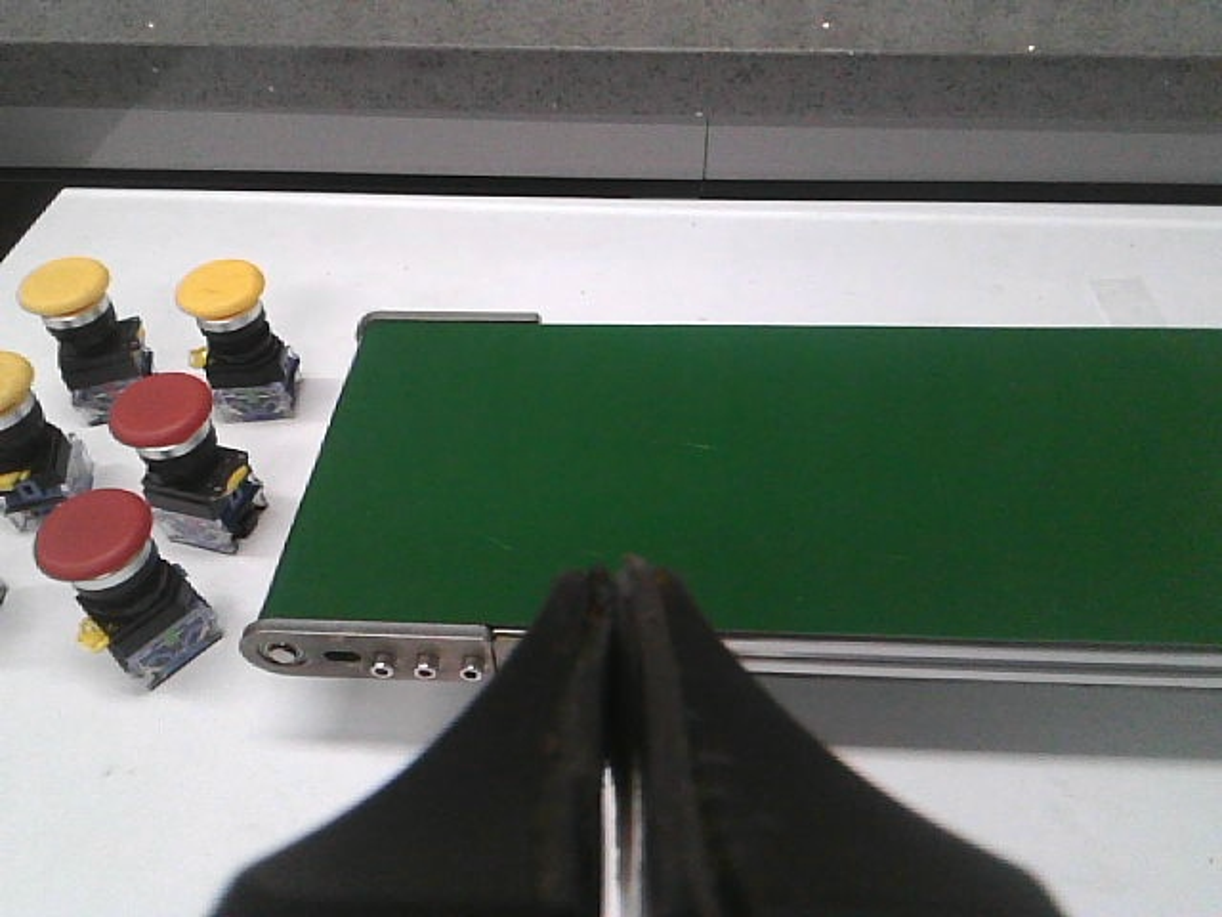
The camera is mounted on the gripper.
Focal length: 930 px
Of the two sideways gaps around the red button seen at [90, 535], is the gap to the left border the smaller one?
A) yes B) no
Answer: A)
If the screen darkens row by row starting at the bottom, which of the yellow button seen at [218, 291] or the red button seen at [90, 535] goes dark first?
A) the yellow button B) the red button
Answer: B)
